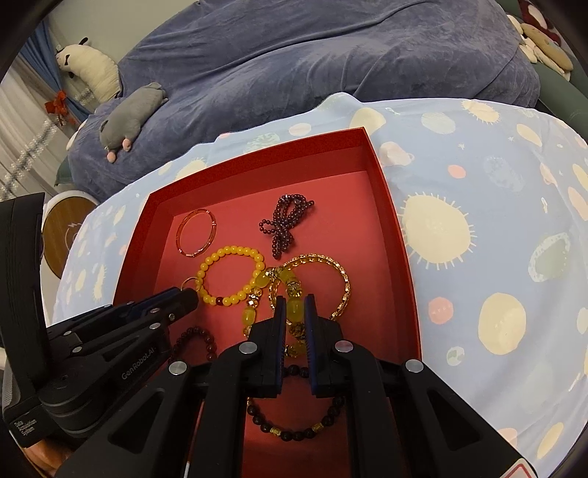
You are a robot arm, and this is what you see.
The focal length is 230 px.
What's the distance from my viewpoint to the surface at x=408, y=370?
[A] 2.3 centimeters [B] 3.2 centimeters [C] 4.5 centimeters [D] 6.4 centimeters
D
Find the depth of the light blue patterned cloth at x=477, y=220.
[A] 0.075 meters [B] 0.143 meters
B
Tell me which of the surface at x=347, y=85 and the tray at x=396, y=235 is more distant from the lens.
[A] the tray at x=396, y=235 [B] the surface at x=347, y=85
B
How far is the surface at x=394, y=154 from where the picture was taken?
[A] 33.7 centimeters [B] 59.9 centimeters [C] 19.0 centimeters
C
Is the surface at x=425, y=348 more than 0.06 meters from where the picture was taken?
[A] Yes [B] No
A
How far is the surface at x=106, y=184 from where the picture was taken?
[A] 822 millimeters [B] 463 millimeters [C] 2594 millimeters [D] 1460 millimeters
A
